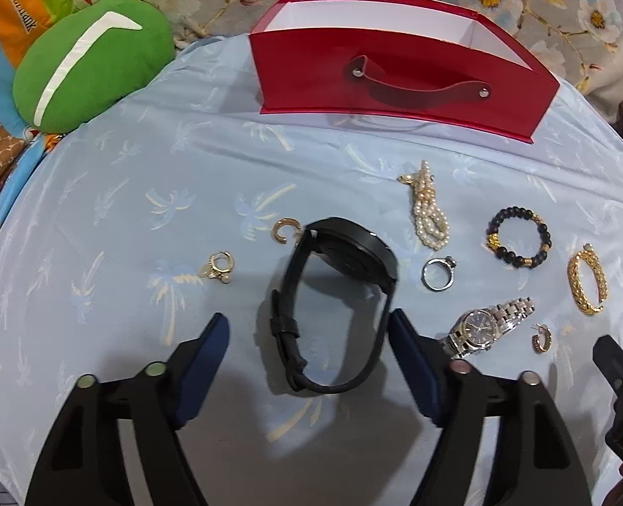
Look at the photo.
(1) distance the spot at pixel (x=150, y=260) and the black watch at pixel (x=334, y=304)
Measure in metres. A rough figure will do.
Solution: 0.13 m
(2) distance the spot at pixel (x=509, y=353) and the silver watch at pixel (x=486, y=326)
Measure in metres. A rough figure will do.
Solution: 0.03 m
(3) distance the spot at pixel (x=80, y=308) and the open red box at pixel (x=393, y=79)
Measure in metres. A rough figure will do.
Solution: 0.33 m
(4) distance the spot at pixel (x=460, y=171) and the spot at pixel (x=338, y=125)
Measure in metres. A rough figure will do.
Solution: 0.12 m
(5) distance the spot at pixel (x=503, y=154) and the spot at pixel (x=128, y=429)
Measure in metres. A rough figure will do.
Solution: 0.38 m
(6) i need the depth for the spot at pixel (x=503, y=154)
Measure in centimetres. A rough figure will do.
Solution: 21 cm
